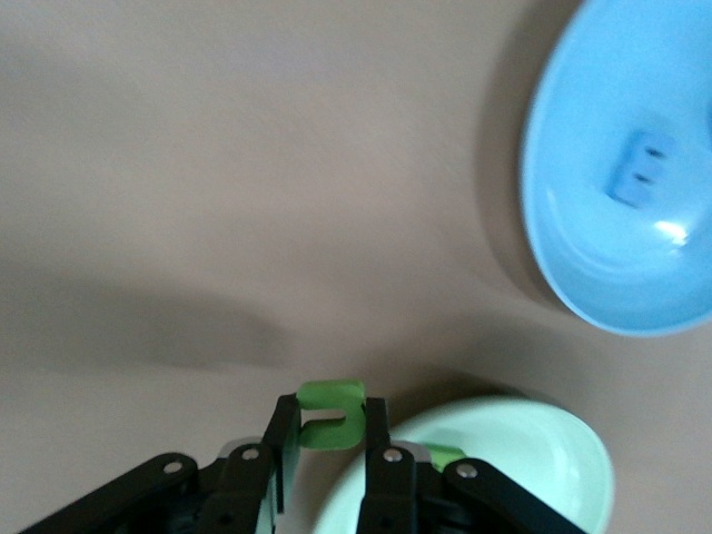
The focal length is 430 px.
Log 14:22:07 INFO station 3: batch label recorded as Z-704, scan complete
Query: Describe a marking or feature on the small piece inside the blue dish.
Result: The small piece has two dark holes or slots in it.
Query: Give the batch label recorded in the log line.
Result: The batch label recorded is Z-704.
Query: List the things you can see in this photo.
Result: There is a black gripper, a green curved piece between its fingers, a blue dish with a small blue piece in it, and a mint-green dish with another green piece on it.
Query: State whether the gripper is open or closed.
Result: The gripper is partly closed, with its fingers around a green piece.
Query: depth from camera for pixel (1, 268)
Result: Around 17.2 cm.
